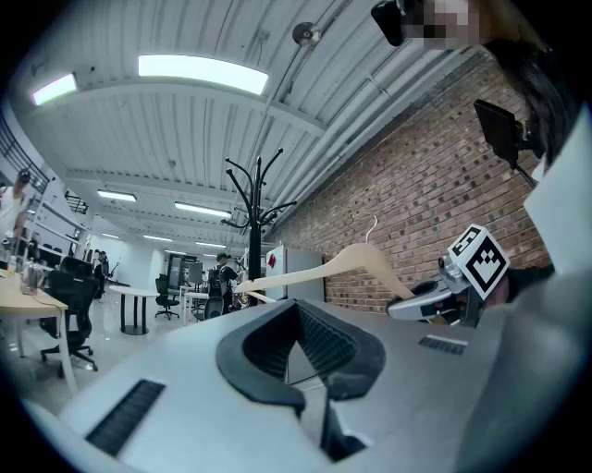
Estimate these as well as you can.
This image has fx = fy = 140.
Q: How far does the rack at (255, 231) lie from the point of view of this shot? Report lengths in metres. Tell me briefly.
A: The rack at (255, 231) has a depth from the camera of 0.569 metres.
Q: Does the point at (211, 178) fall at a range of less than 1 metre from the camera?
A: No.
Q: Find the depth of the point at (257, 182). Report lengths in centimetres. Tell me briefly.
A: The estimated depth of the point at (257, 182) from the camera is 62.7 centimetres.
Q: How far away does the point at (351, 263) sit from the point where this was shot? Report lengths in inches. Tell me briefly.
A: The camera is separated from the point at (351, 263) by 9.0 inches.
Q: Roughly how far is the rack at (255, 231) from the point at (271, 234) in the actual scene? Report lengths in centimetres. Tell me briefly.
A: distance from the rack at (255, 231) to the point at (271, 234) is roughly 329.4 centimetres
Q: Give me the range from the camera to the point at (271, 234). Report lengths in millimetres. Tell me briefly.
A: The distance from the camera to the point at (271, 234) is 3824 millimetres.
